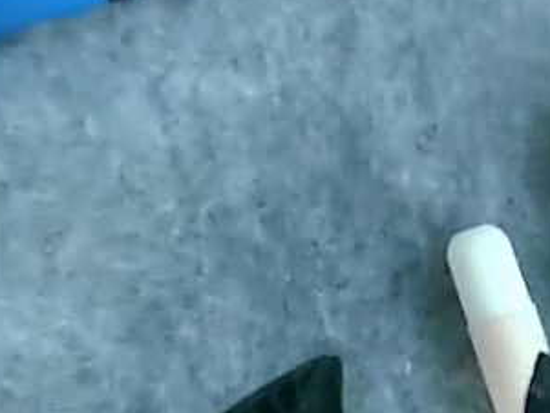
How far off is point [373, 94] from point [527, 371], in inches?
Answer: 2.2 in
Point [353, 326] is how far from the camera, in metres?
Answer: 0.140 m
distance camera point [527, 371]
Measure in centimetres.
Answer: 13.0 cm
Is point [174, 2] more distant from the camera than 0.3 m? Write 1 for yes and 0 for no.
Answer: 0
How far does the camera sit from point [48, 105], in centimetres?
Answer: 14.3 cm
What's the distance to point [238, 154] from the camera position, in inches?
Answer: 5.7 in
